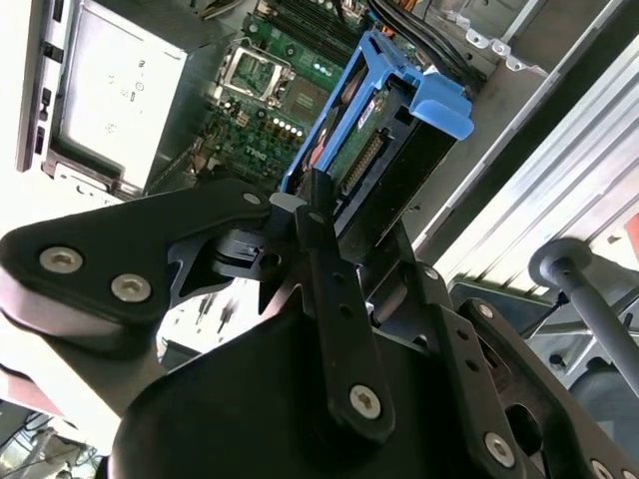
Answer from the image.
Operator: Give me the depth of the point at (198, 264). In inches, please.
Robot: 4.1 in
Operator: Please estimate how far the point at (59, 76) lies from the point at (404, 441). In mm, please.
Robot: 345 mm
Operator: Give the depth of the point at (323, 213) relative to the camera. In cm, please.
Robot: 12.1 cm
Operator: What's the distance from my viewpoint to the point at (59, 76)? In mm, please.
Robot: 293 mm
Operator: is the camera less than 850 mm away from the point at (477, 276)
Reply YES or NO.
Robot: YES
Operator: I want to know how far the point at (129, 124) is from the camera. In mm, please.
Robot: 319 mm
